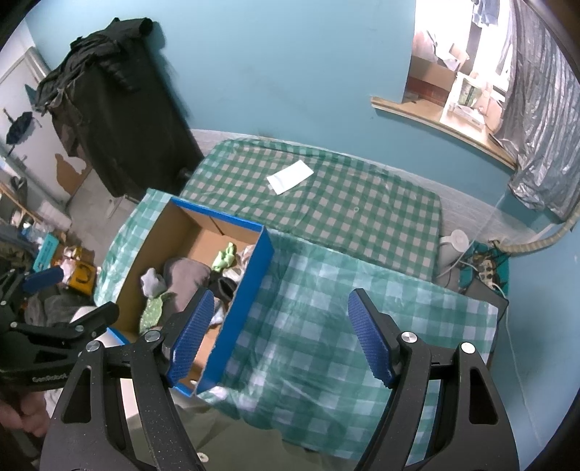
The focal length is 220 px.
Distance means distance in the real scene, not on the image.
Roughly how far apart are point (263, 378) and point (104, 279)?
497 mm

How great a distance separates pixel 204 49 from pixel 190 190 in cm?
68.3

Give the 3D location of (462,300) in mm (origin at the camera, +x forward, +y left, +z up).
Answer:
(351, -396, -145)

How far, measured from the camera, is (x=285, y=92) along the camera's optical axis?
765 millimetres

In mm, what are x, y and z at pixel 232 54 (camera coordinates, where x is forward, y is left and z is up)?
(655, 192, 711)

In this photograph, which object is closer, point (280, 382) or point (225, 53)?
point (280, 382)

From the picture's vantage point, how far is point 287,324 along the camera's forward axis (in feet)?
1.298

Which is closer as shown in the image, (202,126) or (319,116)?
(319,116)

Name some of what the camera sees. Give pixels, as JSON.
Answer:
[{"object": "window ledge", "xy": [442, 120]}]

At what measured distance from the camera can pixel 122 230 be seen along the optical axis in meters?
0.536

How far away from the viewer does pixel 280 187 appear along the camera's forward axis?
972 millimetres

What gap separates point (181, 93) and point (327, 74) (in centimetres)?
78.4

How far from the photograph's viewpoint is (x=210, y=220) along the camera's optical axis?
0.443 metres

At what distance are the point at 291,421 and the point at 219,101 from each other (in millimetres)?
1215

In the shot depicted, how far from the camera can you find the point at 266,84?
754 millimetres

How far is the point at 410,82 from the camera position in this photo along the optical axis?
567 millimetres

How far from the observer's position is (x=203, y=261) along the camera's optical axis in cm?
47.4

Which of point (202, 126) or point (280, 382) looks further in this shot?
point (202, 126)
